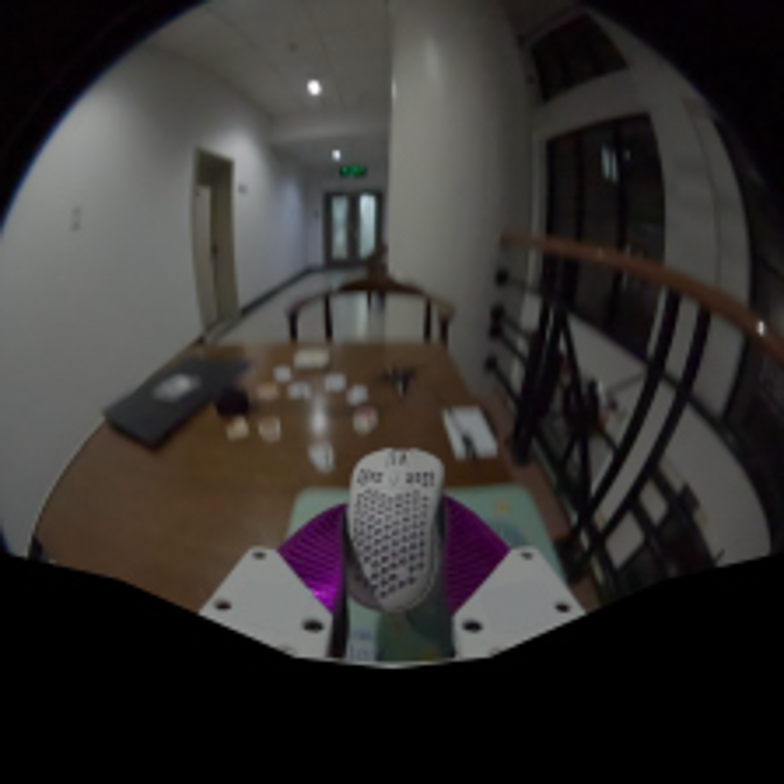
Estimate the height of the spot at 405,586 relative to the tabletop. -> 13.4 cm.
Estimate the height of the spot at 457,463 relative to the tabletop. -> 0.0 cm.
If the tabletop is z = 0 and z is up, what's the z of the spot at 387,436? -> 0.0 cm.
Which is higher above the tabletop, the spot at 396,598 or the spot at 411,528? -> The spot at 411,528.
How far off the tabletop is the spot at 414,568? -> 14.1 cm.
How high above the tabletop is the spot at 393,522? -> 15.5 cm.
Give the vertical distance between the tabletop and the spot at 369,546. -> 14.7 cm.
